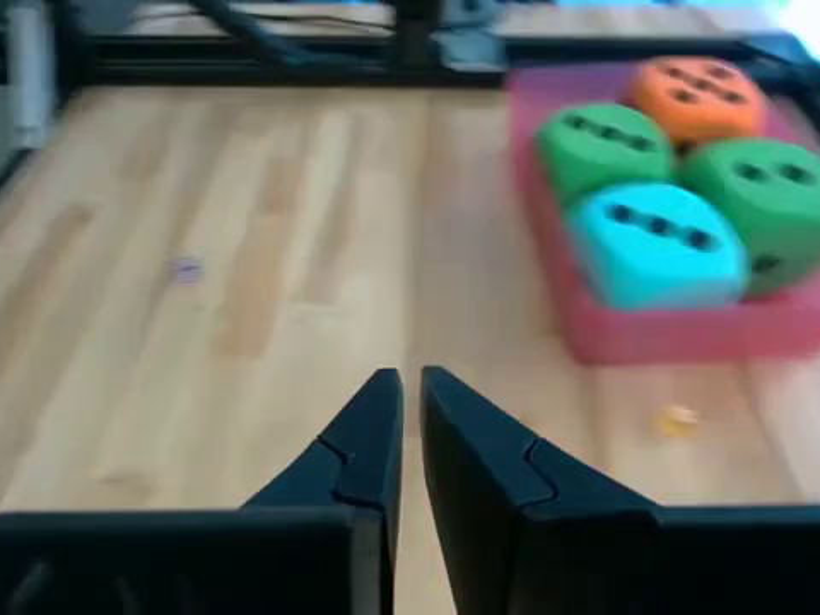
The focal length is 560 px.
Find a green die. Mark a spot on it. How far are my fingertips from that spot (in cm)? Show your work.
Where the fingertips would meet: pixel (419, 398), depth ≈ 10.9 cm
Green die: pixel (773, 187), depth ≈ 33.8 cm
Forward = object depth − fingertip depth = 33.8 − 10.9 = 22.9 cm
Right of the fingertips ≈ 24.0 cm
Down from the fingertips ≈ -9.0 cm
Total distance = √(forward² + right² + down²) = √(22.9² + 24.0² + (-9.0)²) = 34.4 cm
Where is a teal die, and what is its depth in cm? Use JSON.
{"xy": [660, 248], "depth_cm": 31.2}
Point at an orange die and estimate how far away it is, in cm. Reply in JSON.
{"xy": [694, 93], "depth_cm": 39.8}
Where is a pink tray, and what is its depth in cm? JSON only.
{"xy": [776, 327], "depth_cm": 33.0}
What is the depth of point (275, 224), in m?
0.456
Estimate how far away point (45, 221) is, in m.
0.472
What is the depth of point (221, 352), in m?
0.382
